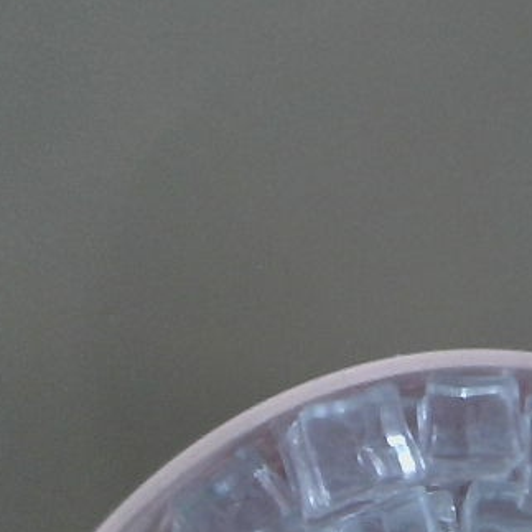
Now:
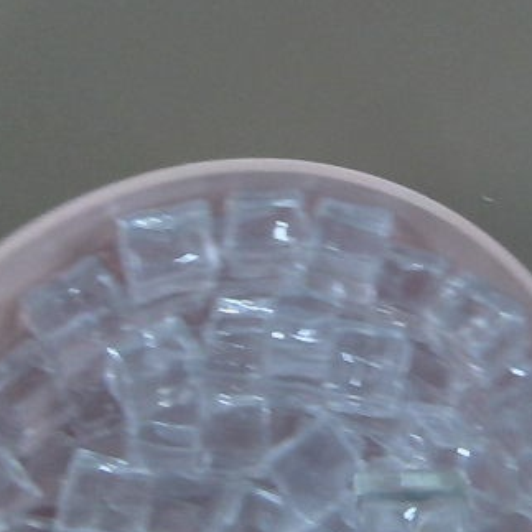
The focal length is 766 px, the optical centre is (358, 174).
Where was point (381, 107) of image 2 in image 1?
out of view
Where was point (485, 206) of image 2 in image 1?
out of view
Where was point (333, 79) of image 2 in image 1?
[511, 216]
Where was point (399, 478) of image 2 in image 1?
out of view
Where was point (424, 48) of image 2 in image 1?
out of view
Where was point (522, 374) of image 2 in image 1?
out of view
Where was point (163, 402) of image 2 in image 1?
out of view
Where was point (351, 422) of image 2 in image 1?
out of view
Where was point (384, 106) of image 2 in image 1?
out of view
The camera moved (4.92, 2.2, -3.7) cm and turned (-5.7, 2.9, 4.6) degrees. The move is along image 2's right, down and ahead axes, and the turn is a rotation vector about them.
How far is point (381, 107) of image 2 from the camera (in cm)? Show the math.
In image 1: out of view, so can't triangulate
Depth by eye ≈ 30.6 cm
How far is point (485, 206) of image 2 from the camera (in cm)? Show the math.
In image 1: out of view, so can't triangulate
Depth by eye ≈ 30.7 cm
